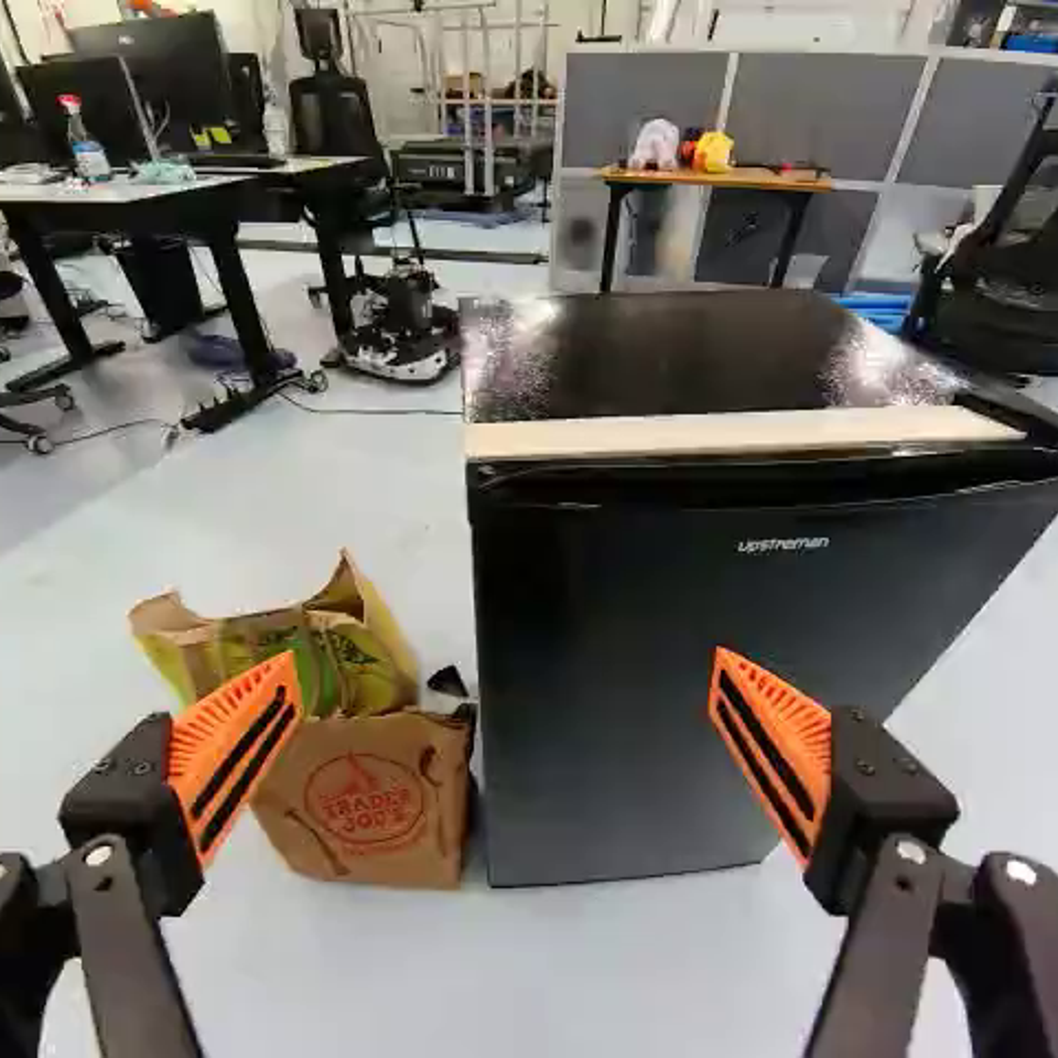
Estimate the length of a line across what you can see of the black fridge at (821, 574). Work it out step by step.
True size ~ 43.5 cm
Edges: (475, 594), (1014, 564)
Size in pixels = sqrt((1014 - 475)**2 + (594 - 564)**2) = 540 px
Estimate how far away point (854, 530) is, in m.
0.380
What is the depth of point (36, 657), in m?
1.186
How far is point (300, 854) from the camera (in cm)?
81.3
